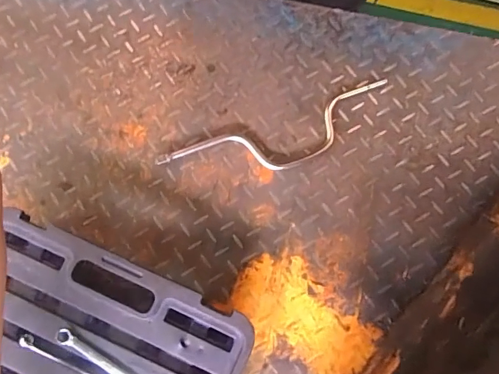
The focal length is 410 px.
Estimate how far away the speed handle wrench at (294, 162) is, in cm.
64.0
